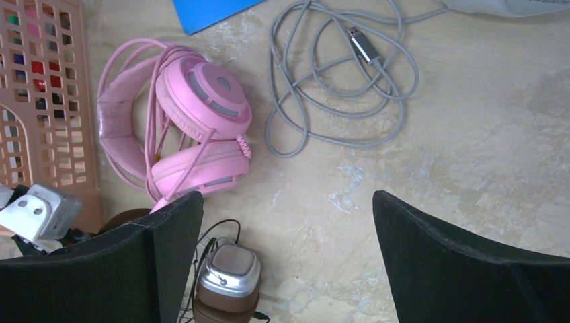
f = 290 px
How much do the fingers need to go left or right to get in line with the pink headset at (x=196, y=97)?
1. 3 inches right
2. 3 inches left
2
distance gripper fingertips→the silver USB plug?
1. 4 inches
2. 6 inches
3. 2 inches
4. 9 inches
4
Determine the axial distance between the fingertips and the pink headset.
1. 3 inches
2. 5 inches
2
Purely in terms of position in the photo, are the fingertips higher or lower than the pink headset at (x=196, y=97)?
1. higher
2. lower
2
